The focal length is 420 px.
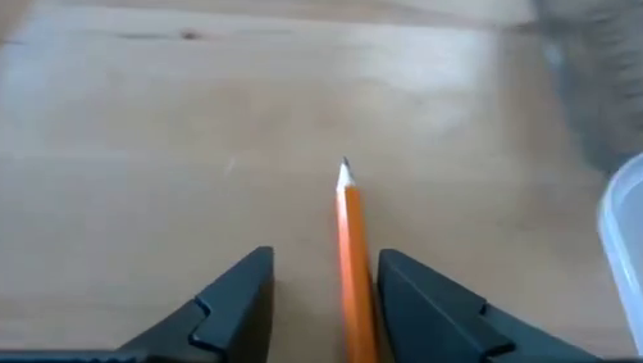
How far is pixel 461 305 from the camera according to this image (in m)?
0.075

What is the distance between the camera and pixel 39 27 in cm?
15.4

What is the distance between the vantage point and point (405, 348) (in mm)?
88

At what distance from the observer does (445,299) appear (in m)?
0.078

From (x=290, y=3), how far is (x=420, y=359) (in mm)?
147

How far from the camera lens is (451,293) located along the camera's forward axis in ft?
0.263

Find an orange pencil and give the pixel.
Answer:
[352, 286]

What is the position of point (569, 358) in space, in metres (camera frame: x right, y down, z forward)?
(0.034, 0.025, 0.058)

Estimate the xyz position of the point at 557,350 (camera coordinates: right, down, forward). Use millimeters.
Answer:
(34, 25, 61)

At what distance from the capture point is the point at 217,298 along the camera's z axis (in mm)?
75

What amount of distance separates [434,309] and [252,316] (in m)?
0.033

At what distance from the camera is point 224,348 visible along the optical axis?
5.8 centimetres

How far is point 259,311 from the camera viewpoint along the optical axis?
0.080 metres
